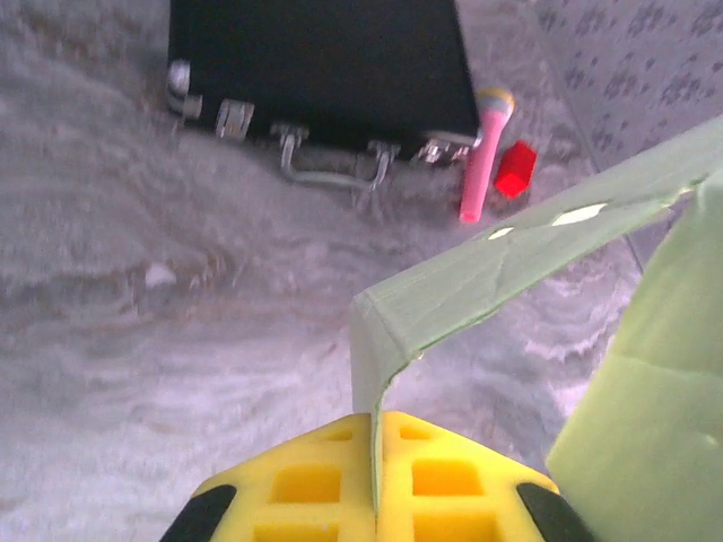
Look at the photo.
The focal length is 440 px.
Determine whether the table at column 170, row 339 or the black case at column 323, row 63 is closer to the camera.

The table

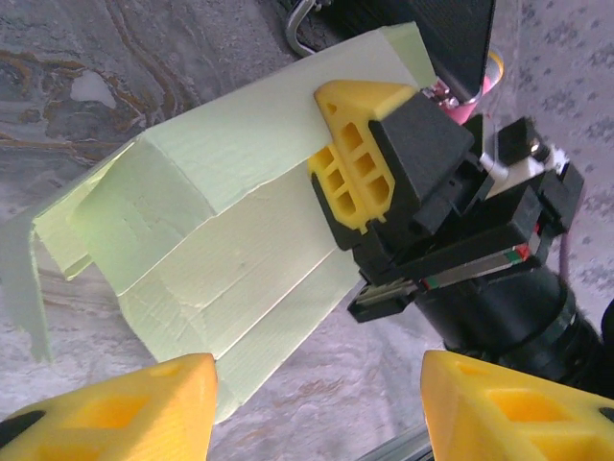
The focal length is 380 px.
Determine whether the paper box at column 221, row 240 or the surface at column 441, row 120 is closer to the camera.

The surface at column 441, row 120

